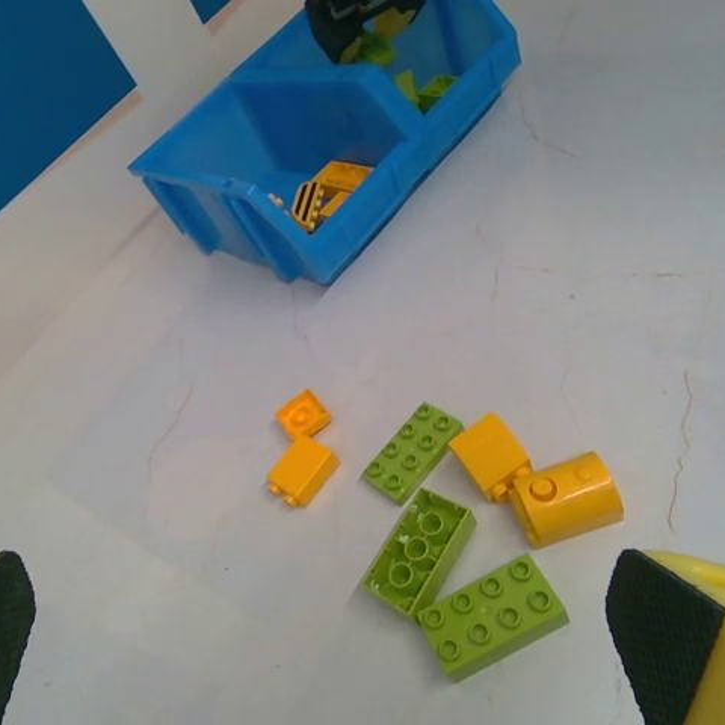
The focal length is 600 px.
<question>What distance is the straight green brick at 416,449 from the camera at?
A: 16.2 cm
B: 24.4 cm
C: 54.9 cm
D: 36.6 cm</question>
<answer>D</answer>
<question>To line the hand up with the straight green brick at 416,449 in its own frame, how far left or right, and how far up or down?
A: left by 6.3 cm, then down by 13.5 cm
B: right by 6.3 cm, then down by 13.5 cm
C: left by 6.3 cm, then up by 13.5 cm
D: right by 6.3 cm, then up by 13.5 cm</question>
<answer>B</answer>
